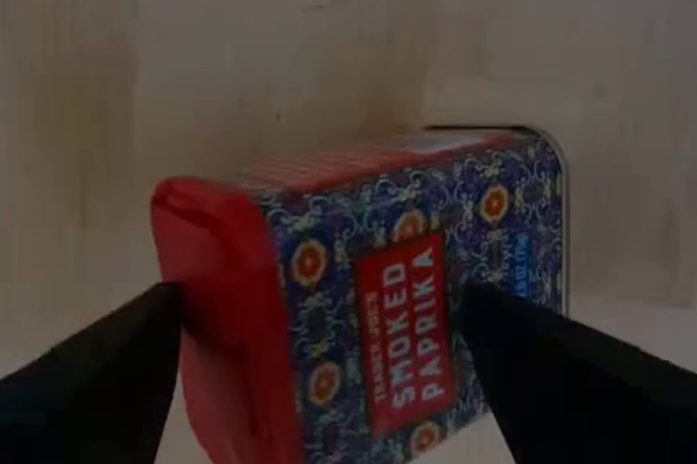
### Is it a move to the right to line the TCP up with the red square tin at (x=390, y=326)? Format: JSON
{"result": true}

